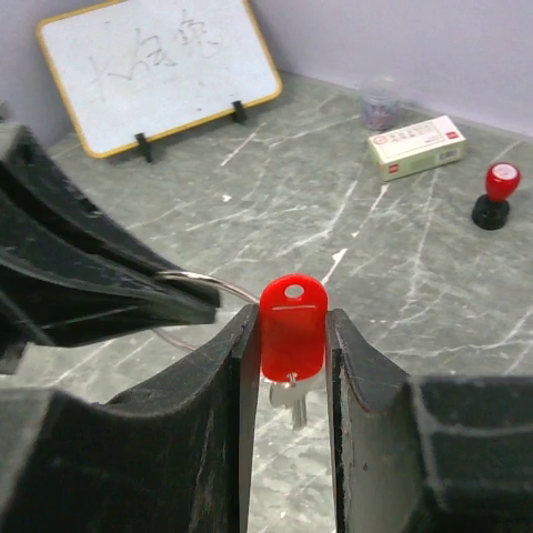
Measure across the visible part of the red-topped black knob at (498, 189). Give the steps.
True size: about 7.8 cm
Endpoints: (485, 228), (507, 164)
Apparent size = sqrt((507 - 485)^2 + (228 - 164)^2) = 68 px
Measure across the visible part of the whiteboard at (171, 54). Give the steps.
True size: about 29.7 cm
Endpoints: (61, 93), (255, 25)
Apparent size = sqrt((255 - 61)^2 + (93 - 25)^2) = 206 px
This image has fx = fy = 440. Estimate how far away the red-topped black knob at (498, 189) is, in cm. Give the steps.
Depth = focal length * true size / apparent size = 440 * 7.8 / 68 = 50.5 cm
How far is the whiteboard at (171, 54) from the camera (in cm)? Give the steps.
Depth = focal length * true size / apparent size = 440 * 29.7 / 206 = 63.4 cm
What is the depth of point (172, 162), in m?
0.63
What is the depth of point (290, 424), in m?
0.40
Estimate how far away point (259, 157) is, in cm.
61.9
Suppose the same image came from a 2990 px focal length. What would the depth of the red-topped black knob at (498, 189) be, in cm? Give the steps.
Depth = focal length * true size / apparent size = 2990 * 7.8 / 68 = 343.0 cm
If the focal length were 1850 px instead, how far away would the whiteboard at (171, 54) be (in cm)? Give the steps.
Depth = focal length * true size / apparent size = 1850 * 29.7 / 206 = 266.7 cm
